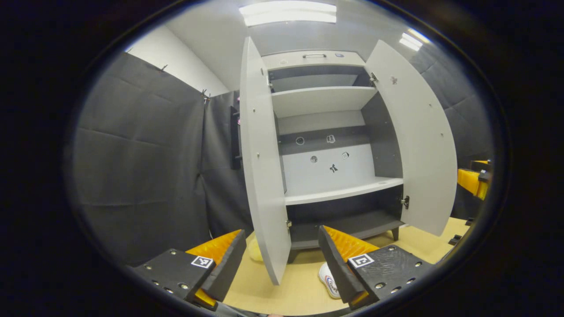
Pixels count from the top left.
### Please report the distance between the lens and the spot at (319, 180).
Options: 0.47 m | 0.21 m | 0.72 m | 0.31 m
0.72 m

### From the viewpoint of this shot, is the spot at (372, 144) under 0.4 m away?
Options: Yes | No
No

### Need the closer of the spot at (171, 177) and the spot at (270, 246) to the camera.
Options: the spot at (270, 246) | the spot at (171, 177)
the spot at (270, 246)

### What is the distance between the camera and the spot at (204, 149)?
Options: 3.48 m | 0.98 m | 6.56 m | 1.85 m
0.98 m

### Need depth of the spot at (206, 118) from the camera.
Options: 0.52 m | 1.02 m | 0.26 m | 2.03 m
1.02 m

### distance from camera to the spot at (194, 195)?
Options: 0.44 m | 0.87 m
0.87 m

